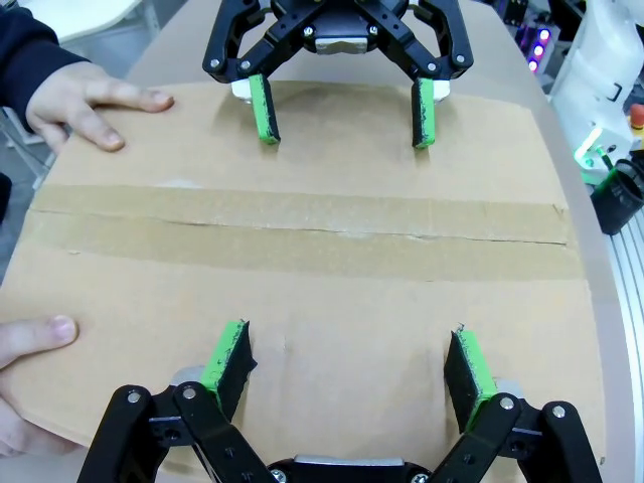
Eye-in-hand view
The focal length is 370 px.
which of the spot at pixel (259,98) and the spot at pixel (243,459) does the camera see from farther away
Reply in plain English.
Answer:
The spot at pixel (259,98) sits farther back.
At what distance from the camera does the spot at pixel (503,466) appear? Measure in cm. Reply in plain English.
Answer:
Depth: 12.4 cm.
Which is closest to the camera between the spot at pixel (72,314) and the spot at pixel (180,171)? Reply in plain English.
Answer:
That would be the spot at pixel (72,314).
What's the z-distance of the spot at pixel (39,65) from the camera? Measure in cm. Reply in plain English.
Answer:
Roughly 22.1 cm.
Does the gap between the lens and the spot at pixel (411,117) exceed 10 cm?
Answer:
Yes
